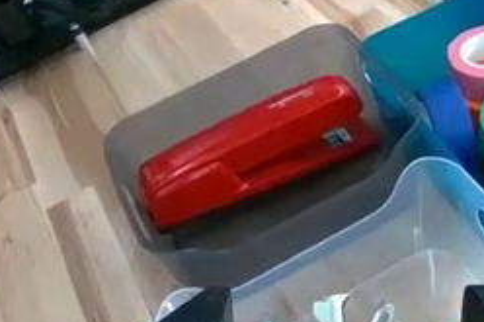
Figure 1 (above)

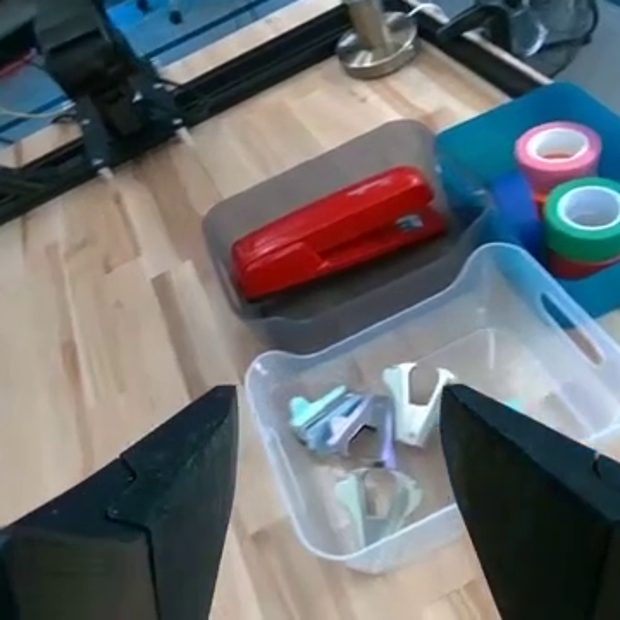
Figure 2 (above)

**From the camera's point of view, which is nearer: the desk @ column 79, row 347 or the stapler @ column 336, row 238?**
The stapler

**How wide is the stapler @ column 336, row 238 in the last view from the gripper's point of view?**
61 mm

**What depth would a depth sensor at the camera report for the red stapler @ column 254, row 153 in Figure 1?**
446 mm

